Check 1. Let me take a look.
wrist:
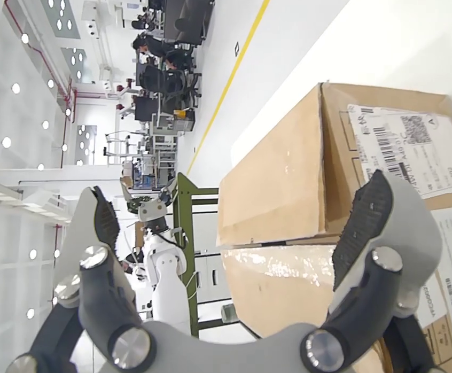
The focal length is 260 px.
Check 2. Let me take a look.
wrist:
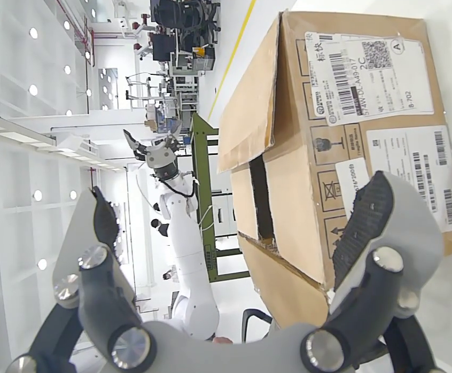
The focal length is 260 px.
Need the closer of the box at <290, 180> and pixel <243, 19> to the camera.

The box at <290, 180>.

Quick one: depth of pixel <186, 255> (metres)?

0.70 m.

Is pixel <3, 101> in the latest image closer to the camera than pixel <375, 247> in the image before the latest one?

No.

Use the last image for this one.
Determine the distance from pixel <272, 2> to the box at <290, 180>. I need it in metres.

2.07 m.

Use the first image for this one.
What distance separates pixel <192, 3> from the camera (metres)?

3.13 m.

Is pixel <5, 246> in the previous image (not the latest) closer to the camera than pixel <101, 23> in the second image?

Yes.

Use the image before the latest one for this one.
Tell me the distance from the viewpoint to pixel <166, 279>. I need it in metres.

0.67 m.

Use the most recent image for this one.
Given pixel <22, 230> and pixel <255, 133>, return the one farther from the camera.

Pixel <22, 230>.

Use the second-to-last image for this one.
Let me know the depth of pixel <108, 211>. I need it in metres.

0.11 m.

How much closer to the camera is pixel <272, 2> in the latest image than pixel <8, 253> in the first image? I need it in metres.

3.59 m.

